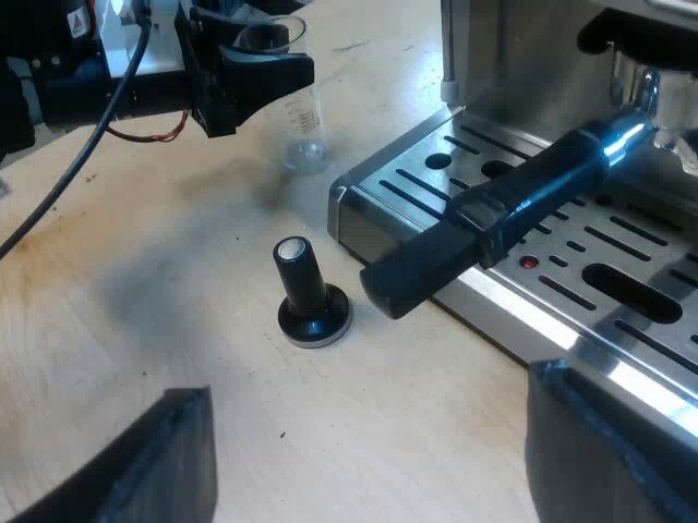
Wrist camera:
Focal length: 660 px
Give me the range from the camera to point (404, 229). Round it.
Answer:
The depth is 43 cm.
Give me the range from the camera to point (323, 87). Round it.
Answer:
The depth is 68 cm.
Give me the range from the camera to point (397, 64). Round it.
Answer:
The depth is 69 cm.
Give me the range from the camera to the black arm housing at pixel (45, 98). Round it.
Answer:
The depth is 42 cm.
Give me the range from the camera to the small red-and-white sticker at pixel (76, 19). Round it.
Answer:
The depth is 42 cm.
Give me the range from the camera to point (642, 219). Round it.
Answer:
The depth is 40 cm.
